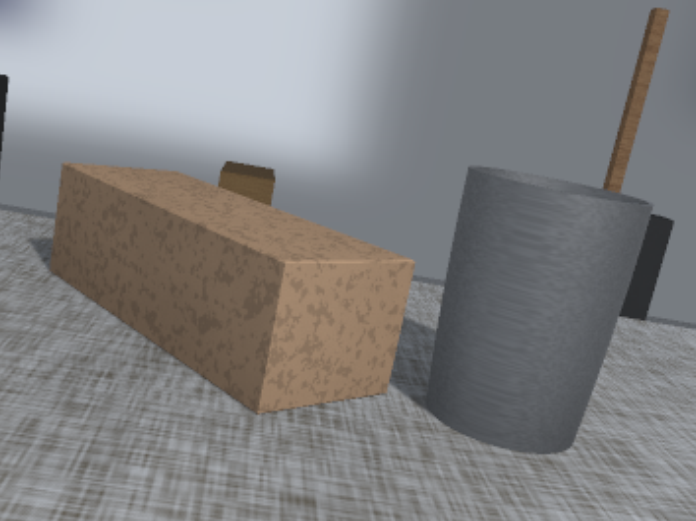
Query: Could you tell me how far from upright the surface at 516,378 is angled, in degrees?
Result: 4
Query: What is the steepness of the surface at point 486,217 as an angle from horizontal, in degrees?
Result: 89
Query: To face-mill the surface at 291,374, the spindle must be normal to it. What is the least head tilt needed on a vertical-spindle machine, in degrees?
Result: 90
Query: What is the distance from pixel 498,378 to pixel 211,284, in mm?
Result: 107
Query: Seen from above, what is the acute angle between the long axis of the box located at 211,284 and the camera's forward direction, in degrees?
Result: 46
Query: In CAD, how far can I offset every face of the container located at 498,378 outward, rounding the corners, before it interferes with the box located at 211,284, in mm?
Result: 12
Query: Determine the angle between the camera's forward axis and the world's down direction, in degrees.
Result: 79
